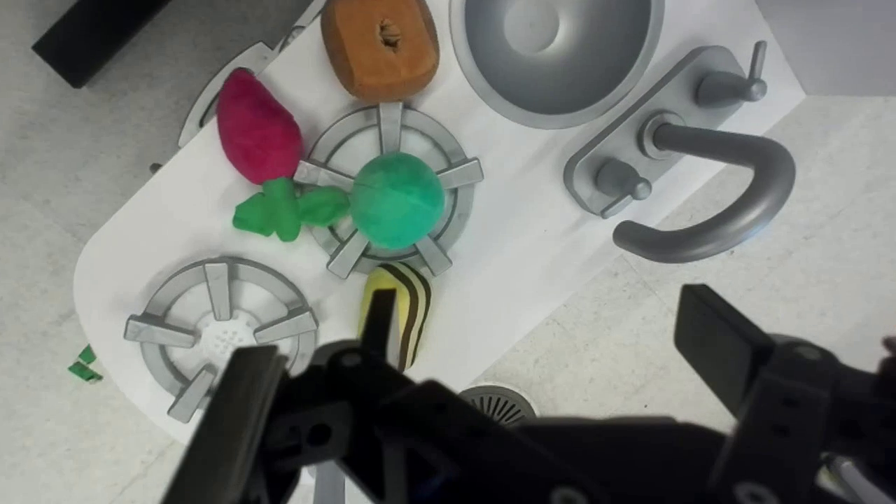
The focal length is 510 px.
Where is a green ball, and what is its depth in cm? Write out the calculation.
Position in the image: (396, 197)
Endpoints: (362, 233), (428, 167)
Apparent span = sqrt((428 - 362)^2 + (233 - 167)^2) = 93 px
Physical span ≈ 6.2 cm
Depth = focal length * physical span / apparent span = 510 * 6.2 / 93 = 34.0 cm
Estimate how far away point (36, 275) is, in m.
0.878
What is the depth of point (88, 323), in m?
0.397
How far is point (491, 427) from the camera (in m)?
0.087
